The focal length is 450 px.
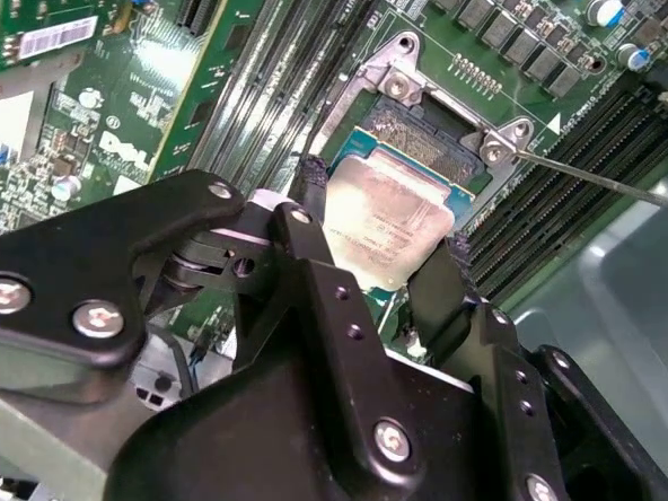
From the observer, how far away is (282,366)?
0.073 m

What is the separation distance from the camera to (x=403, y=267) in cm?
15.3

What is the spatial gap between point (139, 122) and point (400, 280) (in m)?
0.123

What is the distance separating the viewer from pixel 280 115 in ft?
0.572

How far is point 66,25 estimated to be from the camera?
0.122 m

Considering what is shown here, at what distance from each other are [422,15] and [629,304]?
0.441 feet

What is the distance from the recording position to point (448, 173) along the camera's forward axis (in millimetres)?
181

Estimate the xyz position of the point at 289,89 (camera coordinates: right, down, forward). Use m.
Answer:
(-0.017, -0.060, 0.169)

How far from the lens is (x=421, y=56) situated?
16.1 centimetres

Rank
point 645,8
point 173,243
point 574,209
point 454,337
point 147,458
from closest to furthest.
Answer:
point 147,458
point 173,243
point 454,337
point 645,8
point 574,209

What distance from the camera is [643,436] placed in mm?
142

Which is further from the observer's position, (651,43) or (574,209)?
(574,209)

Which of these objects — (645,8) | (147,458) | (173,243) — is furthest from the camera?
(645,8)

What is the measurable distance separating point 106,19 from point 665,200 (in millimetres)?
170

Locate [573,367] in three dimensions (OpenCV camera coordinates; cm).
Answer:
(6.1, 3.0, 11.2)

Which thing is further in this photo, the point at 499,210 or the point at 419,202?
the point at 499,210

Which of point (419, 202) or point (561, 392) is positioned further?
point (419, 202)

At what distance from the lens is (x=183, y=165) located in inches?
7.16

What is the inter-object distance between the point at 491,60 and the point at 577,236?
8.6cm

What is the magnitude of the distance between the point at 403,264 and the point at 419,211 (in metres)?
0.021

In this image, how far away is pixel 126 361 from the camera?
6.1 centimetres

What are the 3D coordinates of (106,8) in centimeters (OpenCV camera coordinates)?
(-7.0, -7.4, 13.8)

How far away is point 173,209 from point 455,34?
0.394 ft
